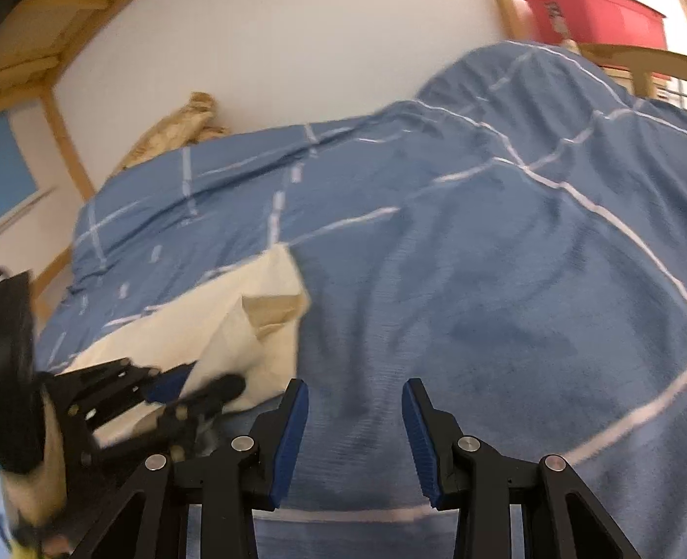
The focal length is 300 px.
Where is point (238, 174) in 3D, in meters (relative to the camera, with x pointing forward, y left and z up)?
(0.694, 0.263, 0.265)

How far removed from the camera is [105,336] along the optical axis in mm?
343

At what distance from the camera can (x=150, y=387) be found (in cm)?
14.4

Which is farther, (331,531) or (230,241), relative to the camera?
(230,241)

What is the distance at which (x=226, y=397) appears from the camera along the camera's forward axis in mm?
160

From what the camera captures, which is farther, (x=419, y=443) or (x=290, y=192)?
(x=290, y=192)

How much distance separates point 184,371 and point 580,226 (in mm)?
302

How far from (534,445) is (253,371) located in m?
0.163

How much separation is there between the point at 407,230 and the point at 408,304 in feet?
0.312

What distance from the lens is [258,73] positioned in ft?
2.746

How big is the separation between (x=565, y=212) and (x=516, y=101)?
0.387 metres

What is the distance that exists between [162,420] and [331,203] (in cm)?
32.0

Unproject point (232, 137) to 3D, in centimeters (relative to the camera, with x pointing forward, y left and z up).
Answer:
(72.5, 30.5, 39.2)

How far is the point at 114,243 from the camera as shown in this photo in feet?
2.173

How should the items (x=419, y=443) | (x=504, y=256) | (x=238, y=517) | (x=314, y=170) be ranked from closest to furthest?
(x=238, y=517), (x=419, y=443), (x=504, y=256), (x=314, y=170)

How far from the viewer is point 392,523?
0.096 meters

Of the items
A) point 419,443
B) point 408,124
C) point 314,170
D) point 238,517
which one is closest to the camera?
point 238,517

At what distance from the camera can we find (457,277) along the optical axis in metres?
0.200

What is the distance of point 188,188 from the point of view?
67.2 centimetres

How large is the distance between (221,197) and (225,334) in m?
0.580

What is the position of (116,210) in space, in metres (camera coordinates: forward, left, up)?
(0.646, 0.625, 0.203)

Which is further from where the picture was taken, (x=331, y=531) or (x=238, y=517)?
(x=331, y=531)

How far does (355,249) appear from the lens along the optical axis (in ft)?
0.968
